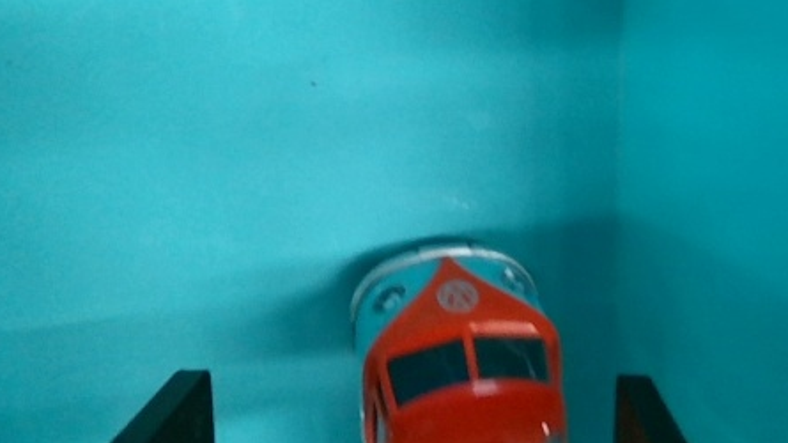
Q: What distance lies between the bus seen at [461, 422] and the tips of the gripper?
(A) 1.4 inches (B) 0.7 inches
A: B
